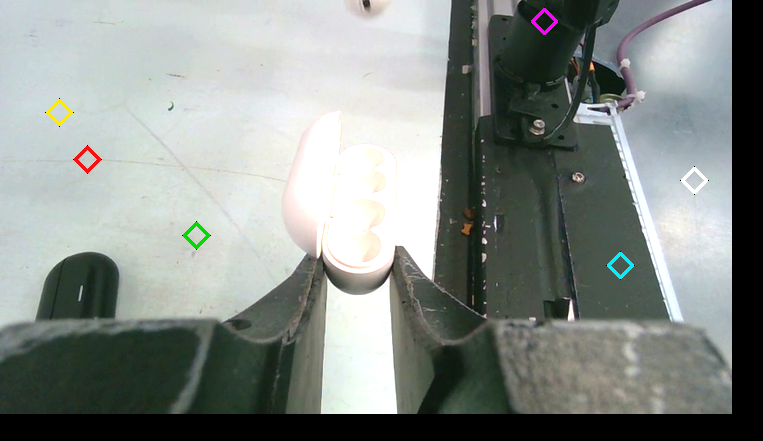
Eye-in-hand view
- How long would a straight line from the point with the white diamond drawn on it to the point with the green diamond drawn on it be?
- Approx. 39.8 cm
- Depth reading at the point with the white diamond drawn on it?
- Approx. 30.3 cm
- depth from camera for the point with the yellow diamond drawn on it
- Approx. 33.5 cm
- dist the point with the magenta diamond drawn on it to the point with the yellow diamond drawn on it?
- Approx. 43.0 cm
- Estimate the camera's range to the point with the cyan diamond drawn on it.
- Approx. 25.6 cm
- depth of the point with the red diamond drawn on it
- Approx. 30.5 cm
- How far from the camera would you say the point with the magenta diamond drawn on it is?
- Approx. 29.8 cm
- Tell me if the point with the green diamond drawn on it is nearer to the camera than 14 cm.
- No
